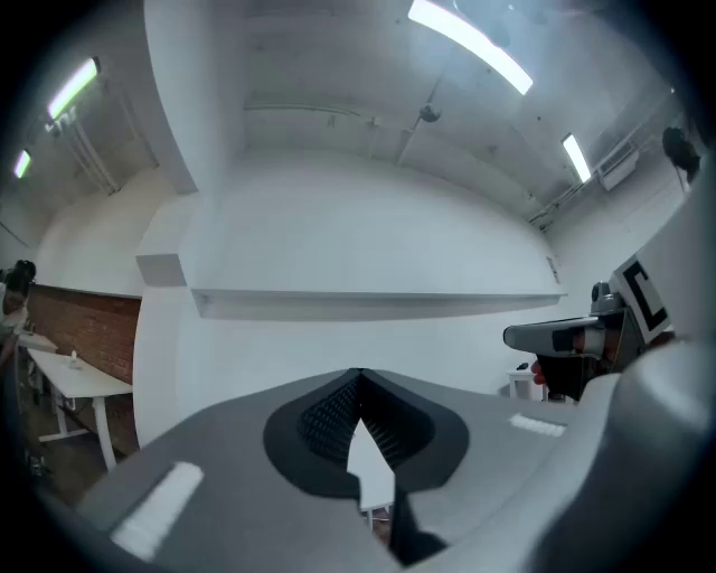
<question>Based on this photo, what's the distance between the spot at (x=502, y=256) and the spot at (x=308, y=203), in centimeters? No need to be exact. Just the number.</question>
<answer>195</answer>
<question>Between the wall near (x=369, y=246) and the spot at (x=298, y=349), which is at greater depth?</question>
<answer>wall near (x=369, y=246)</answer>
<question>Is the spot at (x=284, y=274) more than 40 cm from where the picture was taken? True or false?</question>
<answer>true</answer>
